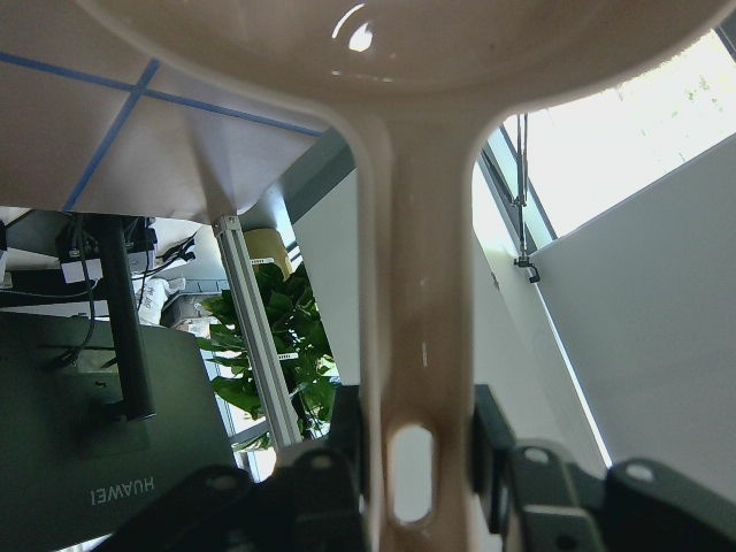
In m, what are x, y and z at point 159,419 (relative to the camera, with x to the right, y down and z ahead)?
(-0.330, 0.220, 0.814)

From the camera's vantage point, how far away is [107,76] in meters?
0.504

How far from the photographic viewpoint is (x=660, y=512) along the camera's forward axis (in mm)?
95

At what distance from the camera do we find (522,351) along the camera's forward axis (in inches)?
65.56

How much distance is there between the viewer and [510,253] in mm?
1907

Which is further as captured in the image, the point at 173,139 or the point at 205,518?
the point at 173,139

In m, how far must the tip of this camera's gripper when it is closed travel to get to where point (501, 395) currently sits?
1.649

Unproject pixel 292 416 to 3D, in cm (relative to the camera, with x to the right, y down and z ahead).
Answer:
(-12.1, 20.4, 76.8)

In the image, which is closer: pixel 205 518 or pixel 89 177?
pixel 205 518

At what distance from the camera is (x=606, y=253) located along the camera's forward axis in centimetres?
161.8

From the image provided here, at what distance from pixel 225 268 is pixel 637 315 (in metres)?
1.202

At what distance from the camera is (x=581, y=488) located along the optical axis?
0.096m

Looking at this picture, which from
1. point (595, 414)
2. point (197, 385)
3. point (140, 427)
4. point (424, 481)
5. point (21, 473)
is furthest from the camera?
point (595, 414)

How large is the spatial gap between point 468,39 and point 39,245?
2.861ft

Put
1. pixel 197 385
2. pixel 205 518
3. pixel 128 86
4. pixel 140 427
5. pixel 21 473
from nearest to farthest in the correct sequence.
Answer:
pixel 205 518, pixel 128 86, pixel 21 473, pixel 140 427, pixel 197 385

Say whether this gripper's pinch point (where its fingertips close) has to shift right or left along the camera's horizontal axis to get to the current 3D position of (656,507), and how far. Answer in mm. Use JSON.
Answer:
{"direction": "right", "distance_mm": 38}

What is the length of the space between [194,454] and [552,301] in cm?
131.9

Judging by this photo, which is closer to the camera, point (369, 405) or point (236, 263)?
point (369, 405)

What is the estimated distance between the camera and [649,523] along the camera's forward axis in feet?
0.321

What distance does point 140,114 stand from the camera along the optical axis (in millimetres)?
565

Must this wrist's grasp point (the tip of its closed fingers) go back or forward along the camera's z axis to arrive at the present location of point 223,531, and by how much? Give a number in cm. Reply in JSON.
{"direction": "back", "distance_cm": 6.1}

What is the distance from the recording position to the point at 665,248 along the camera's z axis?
1.458m

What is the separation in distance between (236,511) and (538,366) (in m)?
1.665

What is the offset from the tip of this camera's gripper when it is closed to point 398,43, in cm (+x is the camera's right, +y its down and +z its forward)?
(-0.4, -11.9, 2.9)

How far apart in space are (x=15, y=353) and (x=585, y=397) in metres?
1.504

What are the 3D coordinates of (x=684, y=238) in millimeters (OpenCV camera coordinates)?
(809, -94, 1412)

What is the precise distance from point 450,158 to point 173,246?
3.225 feet
